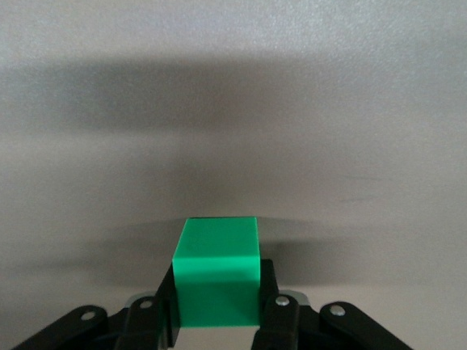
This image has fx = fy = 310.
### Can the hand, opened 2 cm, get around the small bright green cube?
no

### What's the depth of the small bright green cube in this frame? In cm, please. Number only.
12.3

